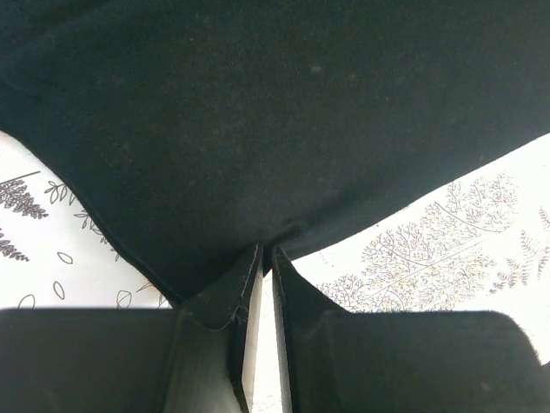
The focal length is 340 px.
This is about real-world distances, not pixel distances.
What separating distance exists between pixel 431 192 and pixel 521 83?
6.1 cm

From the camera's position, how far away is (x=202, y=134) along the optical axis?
0.396ft

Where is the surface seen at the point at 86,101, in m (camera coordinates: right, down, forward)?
(-0.060, -0.033, 0.106)

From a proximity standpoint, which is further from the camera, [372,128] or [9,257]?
[372,128]

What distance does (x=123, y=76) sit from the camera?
0.105 metres

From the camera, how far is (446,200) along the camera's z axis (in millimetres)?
180

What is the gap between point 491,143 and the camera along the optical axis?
0.551ft

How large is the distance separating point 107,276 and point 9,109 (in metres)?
0.067

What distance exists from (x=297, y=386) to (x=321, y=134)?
9.7 centimetres

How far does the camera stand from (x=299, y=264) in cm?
16.4

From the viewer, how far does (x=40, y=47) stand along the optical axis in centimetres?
9.3

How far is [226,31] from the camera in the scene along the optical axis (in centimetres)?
10.9

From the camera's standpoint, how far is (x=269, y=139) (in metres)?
0.129

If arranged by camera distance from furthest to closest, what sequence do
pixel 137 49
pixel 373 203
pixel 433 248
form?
pixel 433 248 → pixel 373 203 → pixel 137 49

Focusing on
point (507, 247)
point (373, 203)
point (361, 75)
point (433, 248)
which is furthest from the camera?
point (507, 247)

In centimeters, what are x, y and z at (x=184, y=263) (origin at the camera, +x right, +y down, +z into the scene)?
(-3.8, 2.4, 14.1)

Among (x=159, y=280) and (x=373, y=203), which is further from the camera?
(x=373, y=203)

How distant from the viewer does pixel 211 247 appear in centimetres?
14.3

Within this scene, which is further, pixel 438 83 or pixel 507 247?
pixel 507 247

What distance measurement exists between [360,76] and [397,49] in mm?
17

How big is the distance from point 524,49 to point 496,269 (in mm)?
142

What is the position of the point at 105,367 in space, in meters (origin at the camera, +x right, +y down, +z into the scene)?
(-0.015, 0.014, 0.030)

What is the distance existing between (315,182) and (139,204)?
0.070 meters
